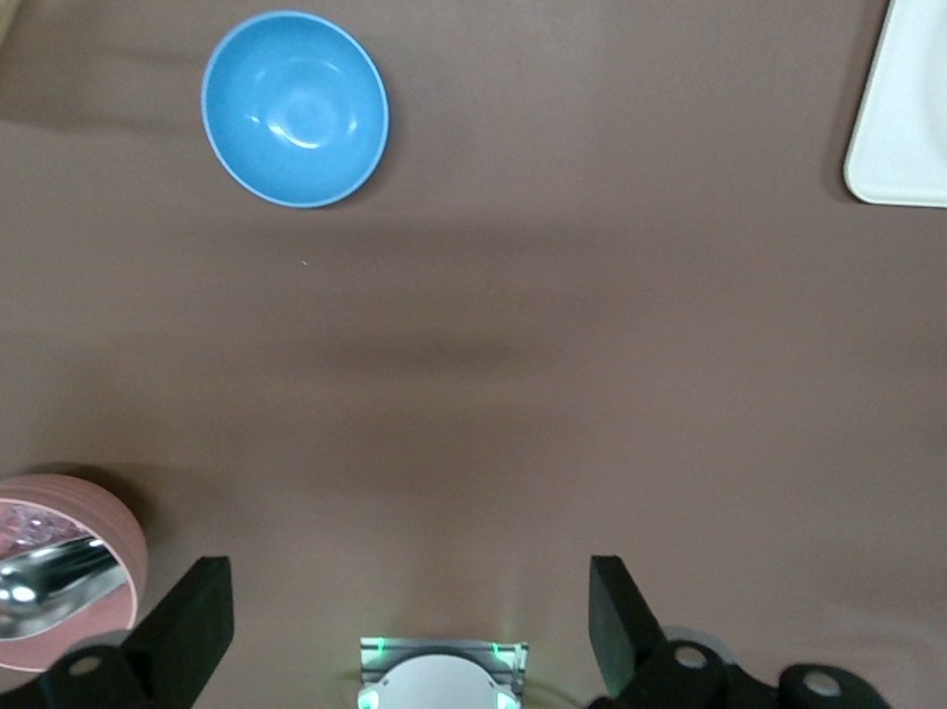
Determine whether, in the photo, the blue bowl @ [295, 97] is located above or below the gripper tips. above
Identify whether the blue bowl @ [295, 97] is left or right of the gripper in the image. left
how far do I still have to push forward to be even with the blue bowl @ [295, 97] 33.5 cm
